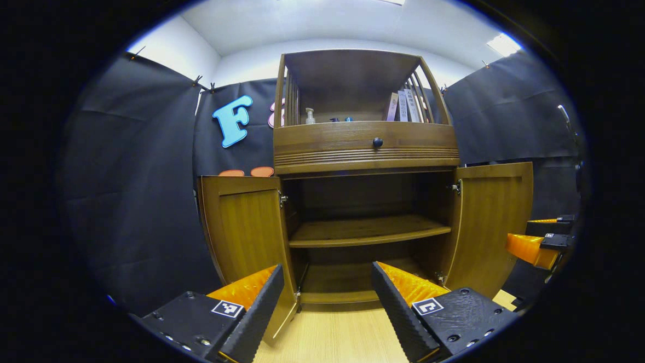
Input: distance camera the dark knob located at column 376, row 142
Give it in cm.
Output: 41.1 cm
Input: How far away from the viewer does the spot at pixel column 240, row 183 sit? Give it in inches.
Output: 10.9 in
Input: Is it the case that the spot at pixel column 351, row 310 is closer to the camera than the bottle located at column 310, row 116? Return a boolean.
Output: true
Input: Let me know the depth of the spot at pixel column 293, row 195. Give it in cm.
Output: 59.0 cm
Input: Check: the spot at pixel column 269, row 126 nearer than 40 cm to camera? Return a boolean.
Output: false
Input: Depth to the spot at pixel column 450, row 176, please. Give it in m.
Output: 0.431 m
